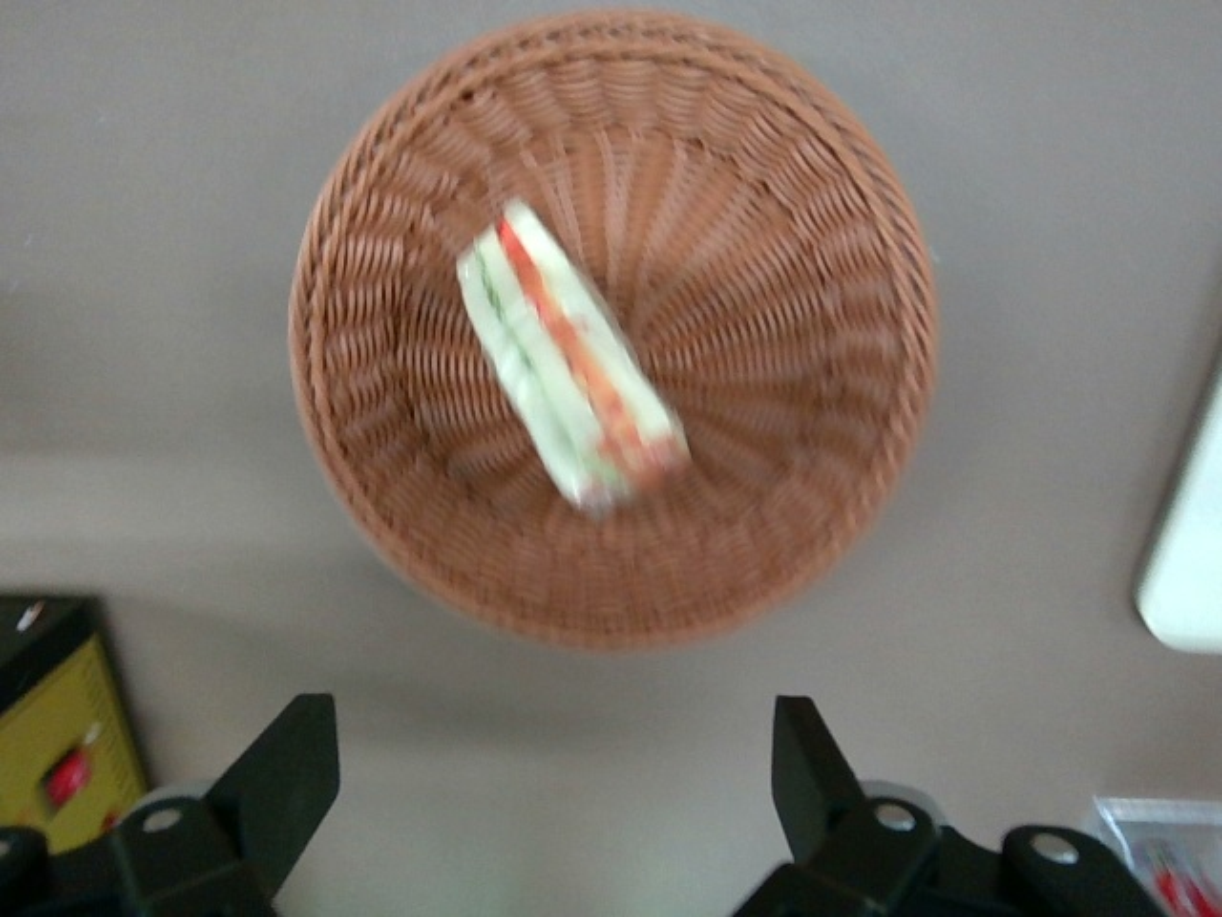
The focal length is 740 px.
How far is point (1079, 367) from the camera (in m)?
0.386
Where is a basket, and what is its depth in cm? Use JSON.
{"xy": [841, 478], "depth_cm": 37.2}
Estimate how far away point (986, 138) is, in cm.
34.6
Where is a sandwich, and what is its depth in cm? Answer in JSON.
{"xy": [569, 360], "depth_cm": 29.4}
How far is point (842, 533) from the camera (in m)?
0.365
